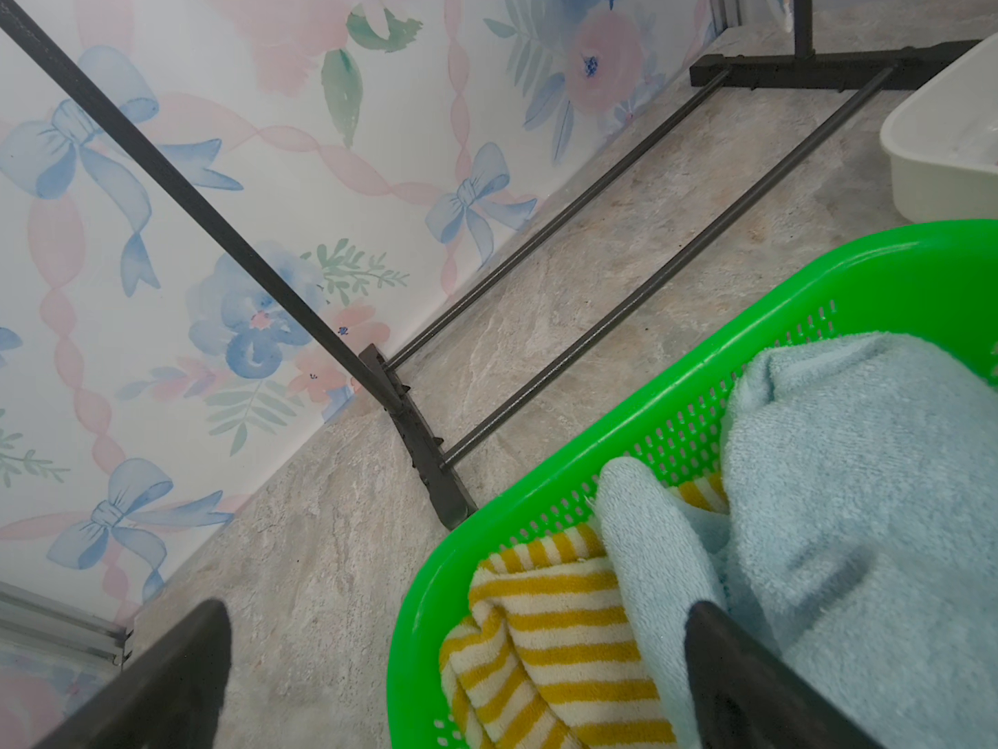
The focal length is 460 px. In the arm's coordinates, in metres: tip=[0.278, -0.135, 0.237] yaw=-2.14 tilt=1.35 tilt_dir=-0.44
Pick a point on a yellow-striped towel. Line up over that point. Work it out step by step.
Yellow-striped towel: pixel (547, 682)
Going straight down, the gripper lands: below the picture
Error right in the picture ~ -0.046 m
Error up in the picture ~ 0.033 m
Picture right, in the arm's axes = (cos(yaw), sin(yaw)) = (cos(-2.14), sin(-2.14)) = (-0.539, -0.842)
Picture up, in the arm's axes = (-sin(yaw), cos(yaw)) = (0.842, -0.539)
Move = error right * picture right + error up * picture up = -0.046 * (-0.539, -0.842) + 0.033 * (0.842, -0.539) = (0.053, 0.021) m
Target = tip + move = (0.278, -0.135) + (0.053, 0.021) = (0.331, -0.114) m
Length of the move = sqrt(0.053**2 + 0.021**2) = 0.057 m
Lined up before the move (within 0.02 m)? 0.057 >= 0.02, so no
